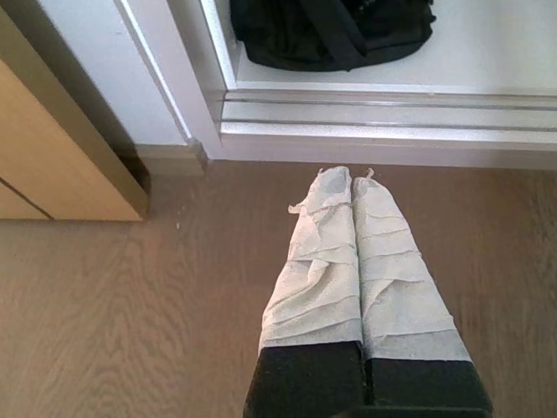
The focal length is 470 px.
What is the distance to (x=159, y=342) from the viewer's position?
0.717m

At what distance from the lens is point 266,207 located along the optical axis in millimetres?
795

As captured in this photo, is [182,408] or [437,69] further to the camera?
[437,69]

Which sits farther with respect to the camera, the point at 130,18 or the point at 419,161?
the point at 419,161

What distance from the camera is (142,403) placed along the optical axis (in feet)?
2.243

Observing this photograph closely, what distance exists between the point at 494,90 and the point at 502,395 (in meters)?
0.479

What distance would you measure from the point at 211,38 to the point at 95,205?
1.008 feet

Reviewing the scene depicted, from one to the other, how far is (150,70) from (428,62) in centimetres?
46.6

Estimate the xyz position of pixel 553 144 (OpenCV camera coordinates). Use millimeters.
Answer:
(439, -104, 726)

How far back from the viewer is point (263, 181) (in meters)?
0.817

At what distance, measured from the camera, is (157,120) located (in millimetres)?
708

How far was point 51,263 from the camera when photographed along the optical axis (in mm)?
785

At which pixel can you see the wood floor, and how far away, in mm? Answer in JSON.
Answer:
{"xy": [54, 317], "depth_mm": 747}

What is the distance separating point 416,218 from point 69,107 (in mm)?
532

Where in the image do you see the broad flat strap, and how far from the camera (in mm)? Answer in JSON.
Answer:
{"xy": [319, 8], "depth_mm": 704}

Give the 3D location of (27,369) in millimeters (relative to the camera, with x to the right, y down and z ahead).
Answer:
(-374, 239, 719)

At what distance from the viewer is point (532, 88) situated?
0.760 m

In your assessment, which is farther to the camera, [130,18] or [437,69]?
[437,69]

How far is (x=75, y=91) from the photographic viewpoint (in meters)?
0.644
